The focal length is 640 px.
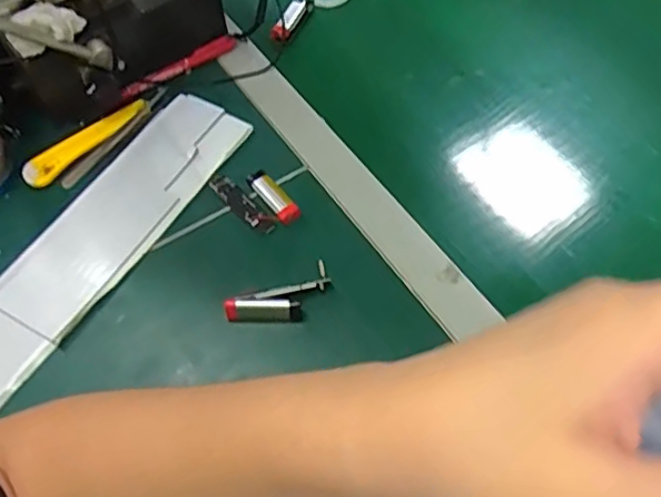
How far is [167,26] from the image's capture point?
582mm

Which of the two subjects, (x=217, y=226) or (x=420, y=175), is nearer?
(x=217, y=226)

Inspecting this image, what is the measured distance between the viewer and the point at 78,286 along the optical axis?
1.593 ft

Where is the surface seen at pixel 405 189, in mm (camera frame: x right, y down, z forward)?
(183, -142, 1565)

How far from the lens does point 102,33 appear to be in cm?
55.1

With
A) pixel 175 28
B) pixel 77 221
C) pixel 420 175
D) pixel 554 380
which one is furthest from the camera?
pixel 420 175

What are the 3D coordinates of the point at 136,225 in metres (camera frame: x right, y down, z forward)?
(-0.155, -0.018, 0.515)

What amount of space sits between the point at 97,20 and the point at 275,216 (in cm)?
23.1

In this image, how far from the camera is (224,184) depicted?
533 millimetres

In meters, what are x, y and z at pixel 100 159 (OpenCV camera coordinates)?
(-0.198, -0.076, 0.556)

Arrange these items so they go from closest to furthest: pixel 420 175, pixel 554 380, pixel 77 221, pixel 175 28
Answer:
pixel 554 380
pixel 77 221
pixel 175 28
pixel 420 175

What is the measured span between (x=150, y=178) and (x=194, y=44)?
0.158 metres

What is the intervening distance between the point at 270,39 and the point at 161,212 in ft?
0.739

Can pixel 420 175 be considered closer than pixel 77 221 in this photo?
No

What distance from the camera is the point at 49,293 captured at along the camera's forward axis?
18.91 inches

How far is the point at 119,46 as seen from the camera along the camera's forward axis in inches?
21.87

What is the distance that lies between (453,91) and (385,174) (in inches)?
10.57

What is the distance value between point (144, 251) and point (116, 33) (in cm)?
19.6

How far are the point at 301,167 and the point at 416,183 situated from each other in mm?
1031

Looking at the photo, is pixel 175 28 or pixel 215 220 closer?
pixel 215 220

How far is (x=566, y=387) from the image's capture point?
7.28 inches

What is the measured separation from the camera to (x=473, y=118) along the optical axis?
1.491m

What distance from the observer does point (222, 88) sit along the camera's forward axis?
61.0cm
